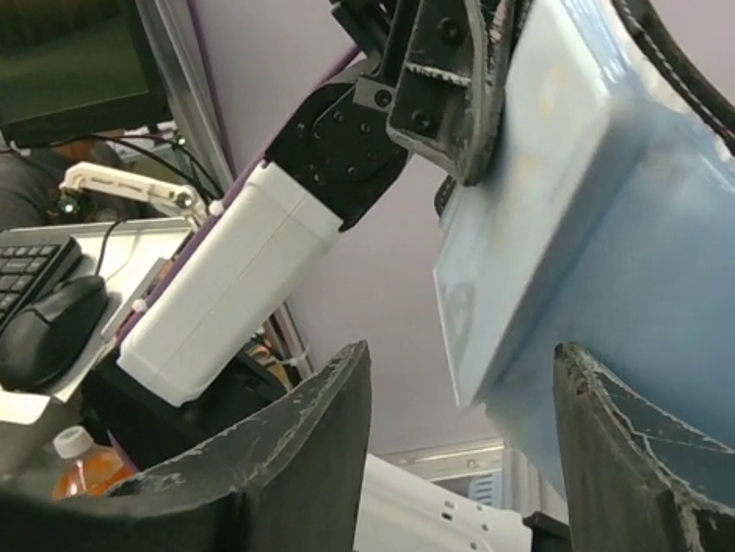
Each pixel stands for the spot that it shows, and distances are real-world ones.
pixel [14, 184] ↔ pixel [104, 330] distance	31.4 in.
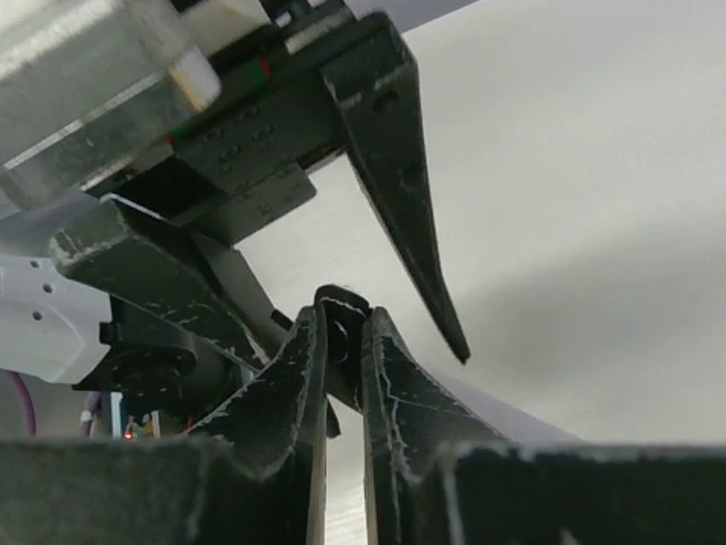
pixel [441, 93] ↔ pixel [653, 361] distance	11.1 in.
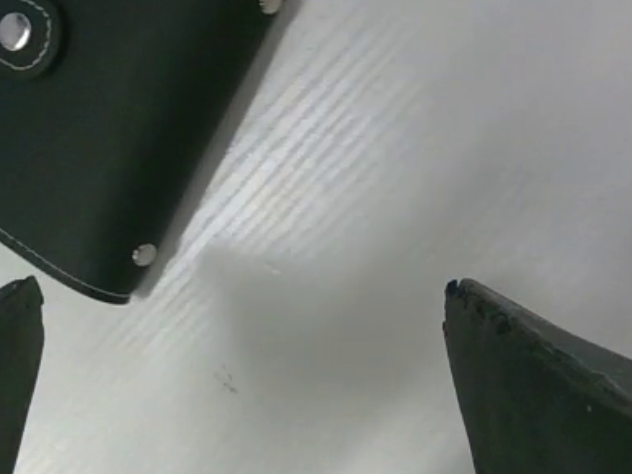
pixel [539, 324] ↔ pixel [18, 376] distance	3.7 in.
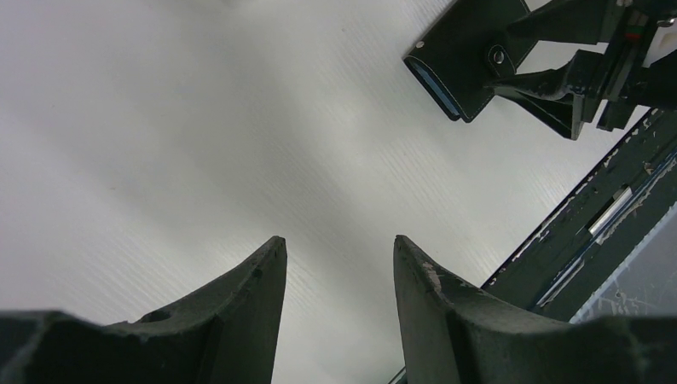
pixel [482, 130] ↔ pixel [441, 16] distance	4.1 in.
